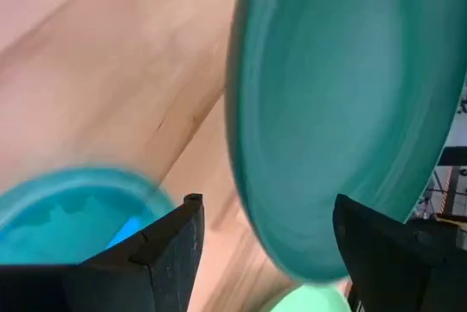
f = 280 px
### Which gripper-frame move puts the fingers right at the teal plate seen at (49, 216)? Answer in millimeters.
left: 146 mm, down: 49 mm, forward: 68 mm

